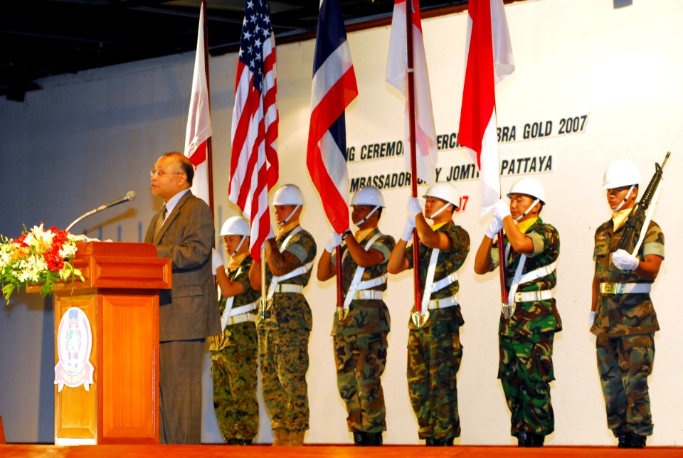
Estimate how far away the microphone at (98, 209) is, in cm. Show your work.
Edge pixels: (66, 228), (136, 193)
Actual span across the view ≈ 40.3 cm
Apparent span = sqrt((136 - 66)^2 + (228 - 193)^2) = 78 px
Focal length ≈ 2000 px
Distance from the camera = focal length * actual span / apparent span = 2000 * 40.3 / 78 = 1033.3 cm
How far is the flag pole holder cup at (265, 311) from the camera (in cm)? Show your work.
Edge pixels: (263, 298), (260, 322)
Actual span across the view ≈ 16.4 cm
Apparent span = sqrt((263 - 260)^2 + (322 - 298)^2) = 24 px
Distance from the camera = focal length * actual span / apparent span = 2000 * 16.4 / 24 = 1366.7 cm
